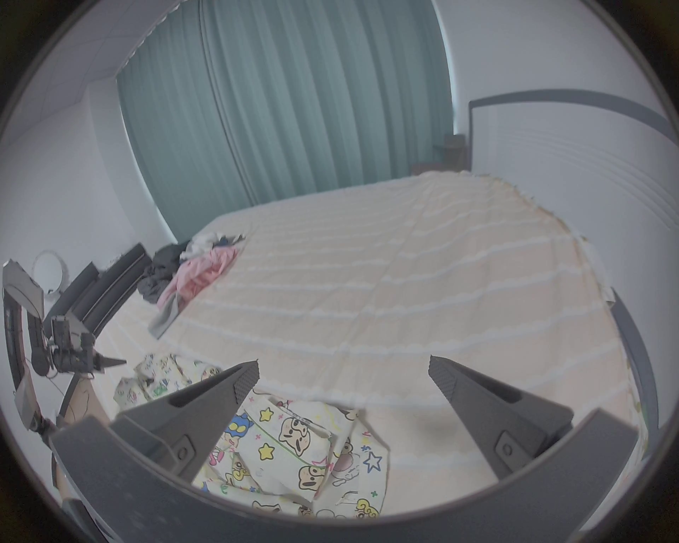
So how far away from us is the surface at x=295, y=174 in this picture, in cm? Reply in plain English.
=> Relative to the camera, the surface at x=295, y=174 sits at a depth of 138.7 cm.
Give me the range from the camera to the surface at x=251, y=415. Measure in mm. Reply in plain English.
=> The distance between the lens and the surface at x=251, y=415 is 205 mm.
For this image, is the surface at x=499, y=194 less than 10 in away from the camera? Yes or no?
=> No.
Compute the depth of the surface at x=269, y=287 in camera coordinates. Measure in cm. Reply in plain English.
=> The z-distance from the camera to the surface at x=269, y=287 is 47.3 cm.
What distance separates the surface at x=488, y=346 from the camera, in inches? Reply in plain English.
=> The surface at x=488, y=346 appears at a camera distance of 7.9 in.
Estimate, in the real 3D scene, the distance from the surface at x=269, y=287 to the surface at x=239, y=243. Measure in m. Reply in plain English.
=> The vector from the surface at x=269, y=287 to the surface at x=239, y=243 has a length of 0.457 m.
